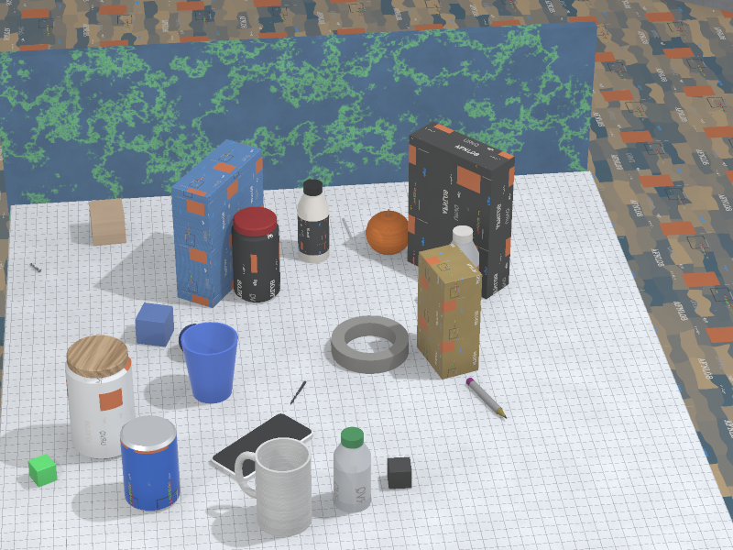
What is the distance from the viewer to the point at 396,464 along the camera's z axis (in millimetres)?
2772

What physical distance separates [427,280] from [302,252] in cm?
34.3

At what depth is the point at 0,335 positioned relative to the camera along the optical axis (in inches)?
163.00

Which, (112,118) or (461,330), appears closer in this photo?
(461,330)

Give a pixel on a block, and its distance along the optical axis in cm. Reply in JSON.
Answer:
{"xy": [42, 470], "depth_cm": 276.7}

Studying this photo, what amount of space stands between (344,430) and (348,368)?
0.308 meters

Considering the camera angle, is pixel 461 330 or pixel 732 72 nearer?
pixel 461 330

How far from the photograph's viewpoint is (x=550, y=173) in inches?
136.42

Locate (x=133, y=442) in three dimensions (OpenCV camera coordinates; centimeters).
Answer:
(-30.3, 21.8, 268.3)

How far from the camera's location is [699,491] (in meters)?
2.774

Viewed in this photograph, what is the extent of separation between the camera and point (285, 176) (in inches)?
137.32

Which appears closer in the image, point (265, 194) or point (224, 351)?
point (224, 351)

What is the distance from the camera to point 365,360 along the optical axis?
298.1 cm

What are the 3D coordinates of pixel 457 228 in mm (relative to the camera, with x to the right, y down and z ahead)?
(136, -69, 3066)

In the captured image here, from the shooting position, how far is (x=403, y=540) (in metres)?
2.690

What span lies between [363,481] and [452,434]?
0.211 metres

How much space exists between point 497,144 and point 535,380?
64.2 cm

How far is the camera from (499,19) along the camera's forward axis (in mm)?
5313
